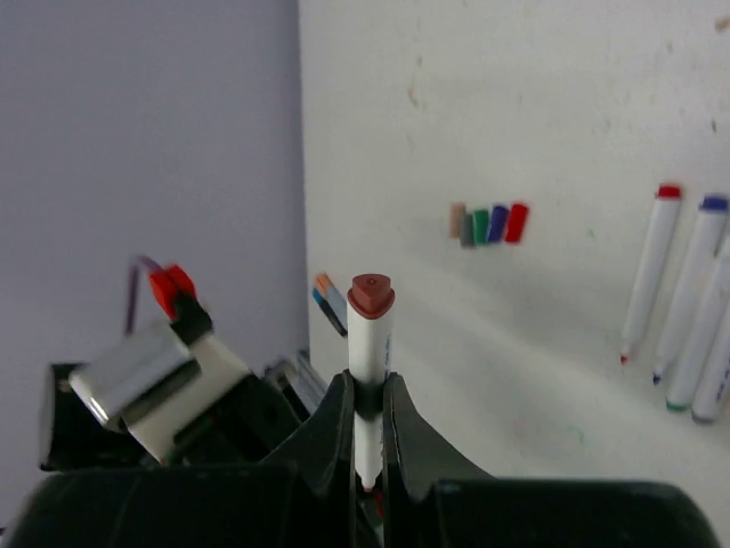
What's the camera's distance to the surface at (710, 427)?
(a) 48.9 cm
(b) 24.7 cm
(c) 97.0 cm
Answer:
b
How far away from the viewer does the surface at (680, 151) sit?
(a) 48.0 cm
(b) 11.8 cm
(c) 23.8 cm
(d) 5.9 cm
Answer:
c
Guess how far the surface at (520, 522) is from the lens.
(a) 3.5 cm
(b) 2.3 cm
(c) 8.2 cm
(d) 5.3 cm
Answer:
a
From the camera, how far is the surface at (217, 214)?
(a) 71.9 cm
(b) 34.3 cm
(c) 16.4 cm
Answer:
a
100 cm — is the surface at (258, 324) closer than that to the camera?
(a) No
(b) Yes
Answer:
b
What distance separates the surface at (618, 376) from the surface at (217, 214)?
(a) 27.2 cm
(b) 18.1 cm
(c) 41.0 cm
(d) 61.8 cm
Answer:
d
